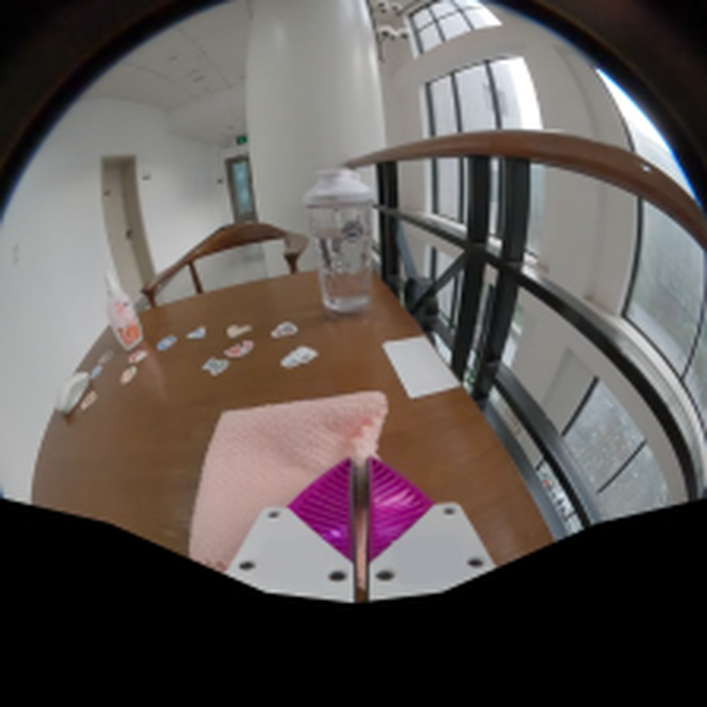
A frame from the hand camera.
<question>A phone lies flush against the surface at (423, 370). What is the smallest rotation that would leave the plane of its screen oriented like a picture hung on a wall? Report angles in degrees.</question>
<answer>89</answer>
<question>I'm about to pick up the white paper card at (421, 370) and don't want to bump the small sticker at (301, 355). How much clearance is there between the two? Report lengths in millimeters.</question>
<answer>82</answer>
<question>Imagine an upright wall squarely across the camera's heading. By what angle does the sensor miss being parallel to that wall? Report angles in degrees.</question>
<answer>37</answer>
